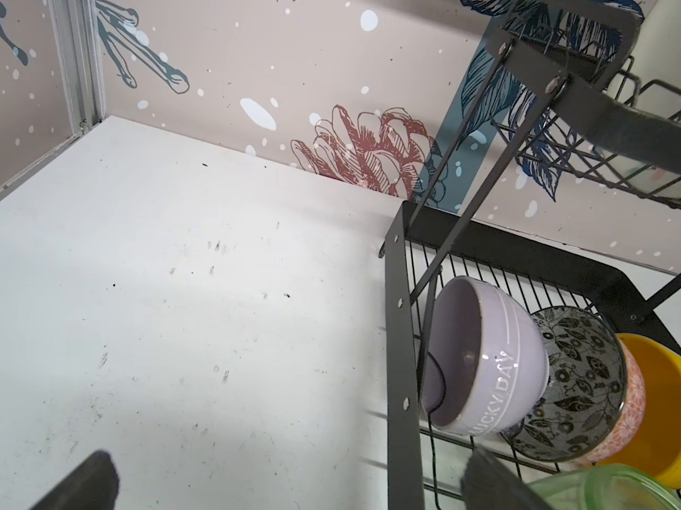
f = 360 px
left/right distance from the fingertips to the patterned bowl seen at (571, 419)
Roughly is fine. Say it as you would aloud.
right by twenty-four centimetres
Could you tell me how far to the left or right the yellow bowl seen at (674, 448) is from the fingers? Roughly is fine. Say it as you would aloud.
right by twenty-six centimetres
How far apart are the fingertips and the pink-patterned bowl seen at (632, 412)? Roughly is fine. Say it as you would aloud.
twenty-seven centimetres
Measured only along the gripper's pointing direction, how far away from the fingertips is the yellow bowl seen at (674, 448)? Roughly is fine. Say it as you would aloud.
ten centimetres
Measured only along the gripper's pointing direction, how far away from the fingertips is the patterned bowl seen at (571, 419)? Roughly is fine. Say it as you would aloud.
fifteen centimetres
